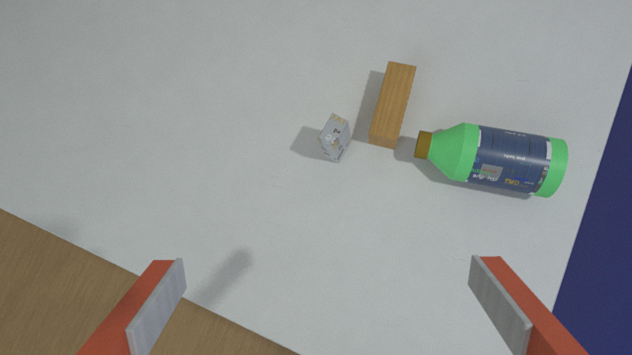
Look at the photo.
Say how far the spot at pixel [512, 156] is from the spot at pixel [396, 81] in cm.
14.4 cm
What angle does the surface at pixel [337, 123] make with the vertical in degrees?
90 deg
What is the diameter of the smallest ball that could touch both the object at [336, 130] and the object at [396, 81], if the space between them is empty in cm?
2.1 cm
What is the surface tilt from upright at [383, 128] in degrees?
90 deg
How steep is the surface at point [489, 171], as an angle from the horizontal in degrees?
44 deg
